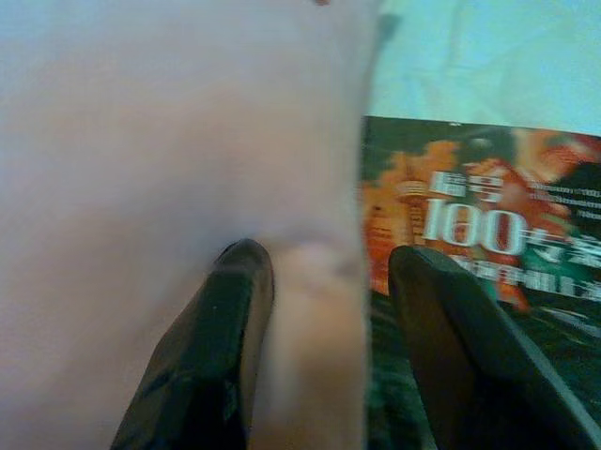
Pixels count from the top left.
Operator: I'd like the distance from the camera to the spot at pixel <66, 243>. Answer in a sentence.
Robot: The spot at pixel <66, 243> sits 88 millimetres from the camera.
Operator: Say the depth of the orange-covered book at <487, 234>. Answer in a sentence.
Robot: The orange-covered book at <487, 234> sits 174 millimetres from the camera.
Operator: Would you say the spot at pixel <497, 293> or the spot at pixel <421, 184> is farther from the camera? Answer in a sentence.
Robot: Comparing the spot at pixel <421, 184> and the spot at pixel <497, 293>, the more distant object is the spot at pixel <421, 184>.
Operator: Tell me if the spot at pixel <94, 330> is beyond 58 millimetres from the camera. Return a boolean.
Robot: True
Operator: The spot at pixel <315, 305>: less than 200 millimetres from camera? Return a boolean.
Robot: True
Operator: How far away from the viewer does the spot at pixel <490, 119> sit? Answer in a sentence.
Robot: The camera is separated from the spot at pixel <490, 119> by 226 millimetres.
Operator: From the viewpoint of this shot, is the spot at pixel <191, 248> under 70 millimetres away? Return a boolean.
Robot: False
